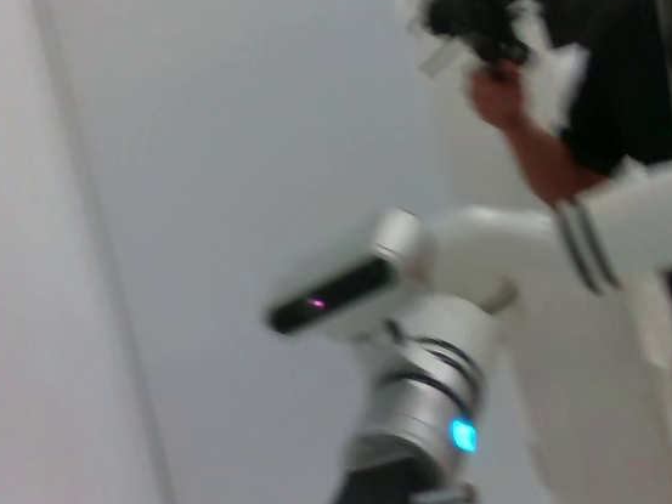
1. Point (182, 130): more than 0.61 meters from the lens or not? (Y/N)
Y
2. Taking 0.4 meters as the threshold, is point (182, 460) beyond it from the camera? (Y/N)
Y
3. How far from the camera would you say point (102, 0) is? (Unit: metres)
approx. 0.799 meters
